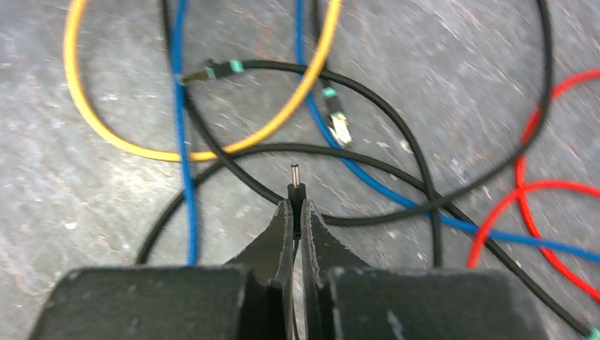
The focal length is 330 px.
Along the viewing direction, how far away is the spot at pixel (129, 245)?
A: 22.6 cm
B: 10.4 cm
A: 22.6 cm
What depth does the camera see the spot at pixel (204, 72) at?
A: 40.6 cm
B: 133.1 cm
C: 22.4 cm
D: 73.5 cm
C: 22.4 cm
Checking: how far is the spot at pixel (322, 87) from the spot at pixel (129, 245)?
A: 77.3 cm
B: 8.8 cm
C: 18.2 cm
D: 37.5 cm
C: 18.2 cm
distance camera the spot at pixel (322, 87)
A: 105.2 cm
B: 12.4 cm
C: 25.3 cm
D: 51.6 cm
C: 25.3 cm
